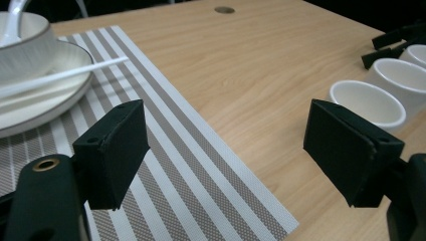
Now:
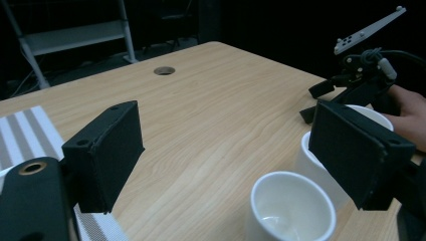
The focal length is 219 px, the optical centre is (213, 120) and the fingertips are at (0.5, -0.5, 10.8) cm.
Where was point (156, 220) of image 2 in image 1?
[230, 117]
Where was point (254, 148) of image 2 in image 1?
[314, 80]
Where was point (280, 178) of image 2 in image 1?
[353, 87]
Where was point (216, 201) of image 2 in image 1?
[281, 112]
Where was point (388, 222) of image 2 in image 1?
out of view
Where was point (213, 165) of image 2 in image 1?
[277, 87]
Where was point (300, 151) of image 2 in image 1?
[372, 73]
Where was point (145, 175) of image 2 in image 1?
[217, 86]
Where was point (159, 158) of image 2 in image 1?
[228, 76]
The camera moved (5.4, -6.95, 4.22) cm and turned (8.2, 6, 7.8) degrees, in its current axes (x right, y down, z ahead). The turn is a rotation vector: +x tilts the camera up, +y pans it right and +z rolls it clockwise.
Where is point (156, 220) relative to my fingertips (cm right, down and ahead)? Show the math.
In image 1: (230, 117)
Lens distortion: small
Corrected for the turn = (230, 117) rotated by (-8.2, -6, -7.8) degrees = (209, 148)
Shift in y = 148 − 220 = -72 px
Pixels from centre = 148 − 120 = 28 px
Depth = (focal length × move down − pixels from centre × move ahead) ÷ shift = (219 × (-6.95) − 28 × 4.22) ÷ (-72) = (-1522.05 − 118.16) ÷ (-72) = -1640.21 ÷ (-72) = 22.8 cm
Right of the camera = (x − centre x) × depth ÷ focal length = (156 − 213) × 22.8 ÷ 219 = -5.9 cm
Down from the camera = (y − centre y) × depth ÷ focal length = (220 − 120) × 22.8 ÷ 219 = 10.4 cm
Offset = (right, down, depth) − fingertips = (-5.9, 10.4, 22.8) − (0.5, -0.5, 10.8) = (-6.4, 10.9, 12.0) cm
Is that point where the fingertips would close? no
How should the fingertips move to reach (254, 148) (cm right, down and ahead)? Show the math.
In image 1: (314, 80)
Lens distortion: small
Corrected for the turn = (314, 80) rotated by (-8.2, -6, -7.8) degrees = (282, 102)
Shift in y = 102 − 148 = -46 px
Pixels from centre = 102 − 120 = -18 px
Depth = (focal length × move down − pixels from centre × move ahead) ÷ shift = (219 × (-6.95) − (-18) × 4.22) ÷ (-46) = (-1522.05 − (-75.96)) ÷ (-46) = -1446.09 ÷ (-46) = 31.4 cm
Right of the camera = (x − centre x) × depth ÷ focal length = (254 − 213) × 31.4 ÷ 219 = 5.9 cm
Down from the camera = (y − centre y) × depth ÷ focal length = (148 − 120) × 31.4 ÷ 219 = 4.0 cm
Offset = (right, down, depth) − fingertips = (5.9, 4.0, 31.4) − (0.5, -0.5, 10.8) = (5.4, 4.5, 20.6) cm
Is that point where the fingertips would close? no
